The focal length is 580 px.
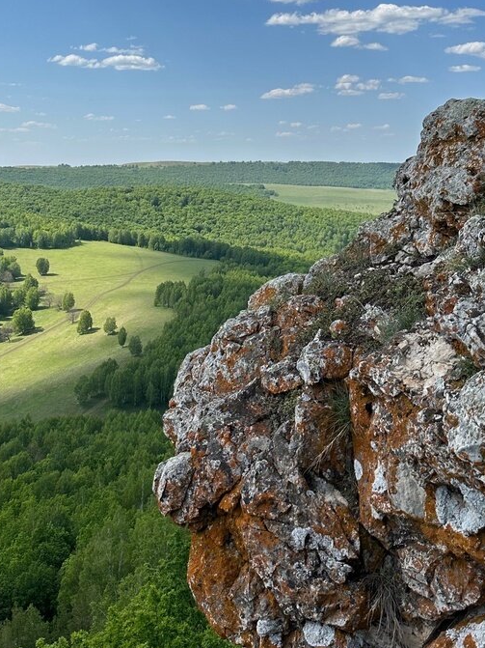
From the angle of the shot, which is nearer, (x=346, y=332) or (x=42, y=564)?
(x=346, y=332)

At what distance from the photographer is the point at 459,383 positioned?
802 cm

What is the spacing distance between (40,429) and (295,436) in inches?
3015

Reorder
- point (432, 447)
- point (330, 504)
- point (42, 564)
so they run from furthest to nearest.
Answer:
1. point (42, 564)
2. point (330, 504)
3. point (432, 447)

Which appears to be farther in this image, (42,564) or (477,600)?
(42,564)

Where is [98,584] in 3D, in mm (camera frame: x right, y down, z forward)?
(-8619, 15329, 36104)

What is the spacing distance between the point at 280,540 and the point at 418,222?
23.7 ft

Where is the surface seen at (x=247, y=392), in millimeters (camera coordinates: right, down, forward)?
(77, 1272, 11305)

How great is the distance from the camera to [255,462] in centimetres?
1006

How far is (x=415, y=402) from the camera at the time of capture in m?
8.39

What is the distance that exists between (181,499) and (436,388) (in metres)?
5.00

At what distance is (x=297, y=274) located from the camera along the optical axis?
14519 mm

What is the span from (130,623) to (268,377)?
1634 cm

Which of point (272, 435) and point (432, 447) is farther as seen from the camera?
point (272, 435)

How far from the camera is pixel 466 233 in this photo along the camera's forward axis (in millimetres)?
10265

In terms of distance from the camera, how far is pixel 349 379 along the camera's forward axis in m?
9.50

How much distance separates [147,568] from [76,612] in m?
8.12

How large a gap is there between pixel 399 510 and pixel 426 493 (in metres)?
0.46

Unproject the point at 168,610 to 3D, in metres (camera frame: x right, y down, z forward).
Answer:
(-3.20, 11.97, 25.96)

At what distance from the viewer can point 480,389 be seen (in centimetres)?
740

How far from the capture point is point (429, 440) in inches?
314

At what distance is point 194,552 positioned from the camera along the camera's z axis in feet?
37.0

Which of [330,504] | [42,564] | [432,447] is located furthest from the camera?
[42,564]
